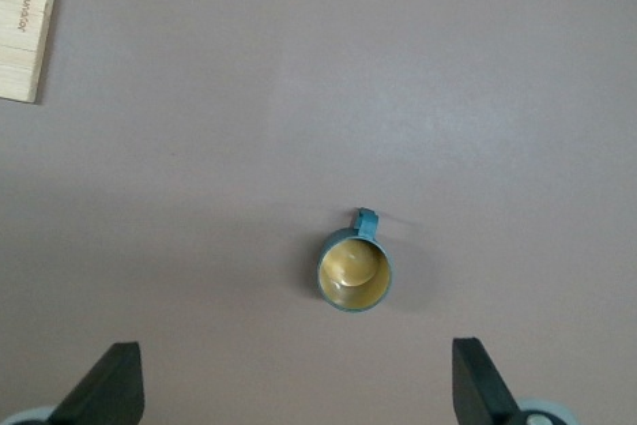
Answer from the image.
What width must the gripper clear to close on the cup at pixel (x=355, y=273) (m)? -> About 0.087 m
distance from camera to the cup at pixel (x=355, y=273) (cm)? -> About 65.4 cm
